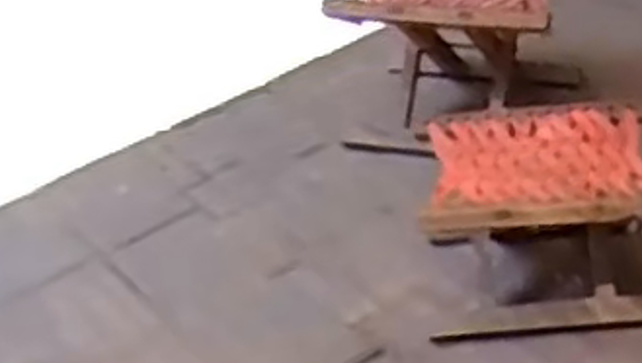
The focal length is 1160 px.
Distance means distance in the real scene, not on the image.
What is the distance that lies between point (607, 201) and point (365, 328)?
1.120 feet

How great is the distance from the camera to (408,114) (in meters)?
1.807

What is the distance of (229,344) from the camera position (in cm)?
144.6

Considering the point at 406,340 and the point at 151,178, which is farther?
the point at 151,178

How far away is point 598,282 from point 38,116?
112.7 cm

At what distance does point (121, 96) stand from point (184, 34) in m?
0.202

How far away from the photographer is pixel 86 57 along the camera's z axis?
224.2cm

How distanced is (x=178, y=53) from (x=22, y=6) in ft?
1.471

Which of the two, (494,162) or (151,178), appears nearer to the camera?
(494,162)

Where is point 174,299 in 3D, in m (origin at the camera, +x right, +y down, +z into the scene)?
(-0.188, 0.153, 1.536)

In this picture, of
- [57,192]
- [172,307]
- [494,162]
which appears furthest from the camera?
[57,192]

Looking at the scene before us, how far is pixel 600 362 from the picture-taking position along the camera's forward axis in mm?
1292

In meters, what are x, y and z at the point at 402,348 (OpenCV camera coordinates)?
(0.097, 0.198, 1.372)

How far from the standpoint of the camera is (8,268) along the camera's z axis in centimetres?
159.1

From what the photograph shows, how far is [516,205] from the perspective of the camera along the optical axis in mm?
1268

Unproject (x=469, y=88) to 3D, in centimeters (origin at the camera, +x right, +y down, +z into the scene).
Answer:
(24.4, -15.3, 190.1)

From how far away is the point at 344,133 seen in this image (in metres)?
1.822

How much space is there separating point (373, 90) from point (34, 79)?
0.677 meters

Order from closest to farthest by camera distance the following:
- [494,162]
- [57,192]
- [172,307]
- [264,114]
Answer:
[494,162], [172,307], [57,192], [264,114]

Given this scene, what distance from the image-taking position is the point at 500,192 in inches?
50.98

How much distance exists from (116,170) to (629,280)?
791mm

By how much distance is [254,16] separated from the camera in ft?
7.393

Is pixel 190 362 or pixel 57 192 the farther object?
pixel 57 192
